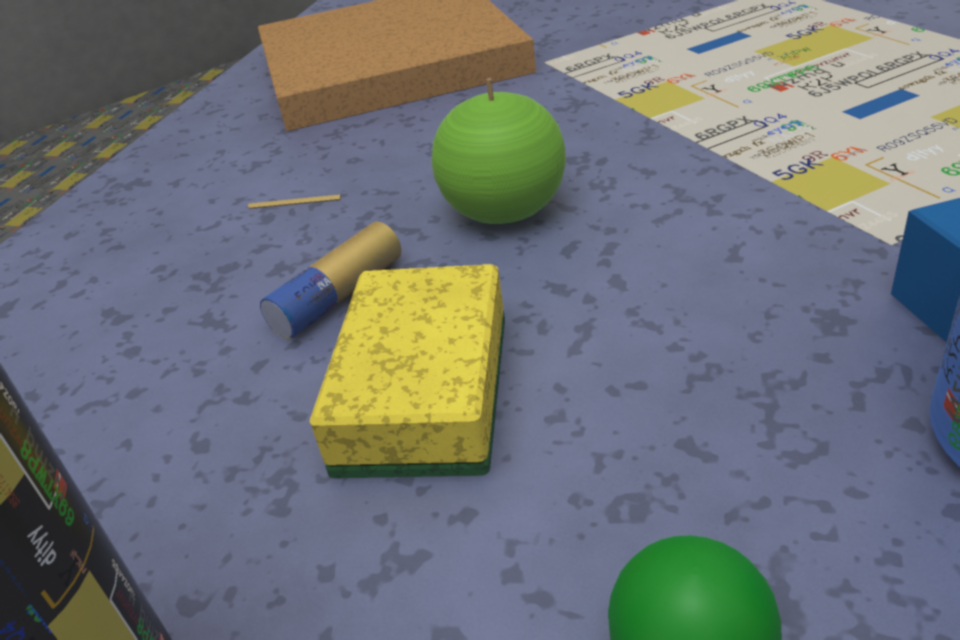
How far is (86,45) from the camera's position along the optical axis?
2783 millimetres

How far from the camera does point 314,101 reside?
1.770ft

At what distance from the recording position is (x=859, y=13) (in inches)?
23.03

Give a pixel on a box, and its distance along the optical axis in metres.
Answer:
(389,56), 0.564 metres

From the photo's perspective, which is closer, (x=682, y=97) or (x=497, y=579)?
(x=497, y=579)

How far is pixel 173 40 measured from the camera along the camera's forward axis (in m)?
2.947

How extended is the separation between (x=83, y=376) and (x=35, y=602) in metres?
0.214

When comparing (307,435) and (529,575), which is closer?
(529,575)

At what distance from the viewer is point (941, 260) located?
0.304 metres

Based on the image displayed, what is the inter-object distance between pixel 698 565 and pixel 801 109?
356mm

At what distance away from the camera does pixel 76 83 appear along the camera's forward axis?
9.228ft

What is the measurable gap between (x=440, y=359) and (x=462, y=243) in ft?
0.413

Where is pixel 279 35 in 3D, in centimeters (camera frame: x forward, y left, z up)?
(63.0, 15.1, 21.4)

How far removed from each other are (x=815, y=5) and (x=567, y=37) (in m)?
0.180

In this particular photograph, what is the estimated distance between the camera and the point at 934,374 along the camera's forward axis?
0.302 m

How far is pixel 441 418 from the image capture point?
0.901ft

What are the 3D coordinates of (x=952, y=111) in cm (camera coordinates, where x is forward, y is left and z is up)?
(45.6, -25.7, 11.3)

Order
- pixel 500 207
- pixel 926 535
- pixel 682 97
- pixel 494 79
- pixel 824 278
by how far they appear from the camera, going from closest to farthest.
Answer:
pixel 926 535, pixel 824 278, pixel 500 207, pixel 682 97, pixel 494 79
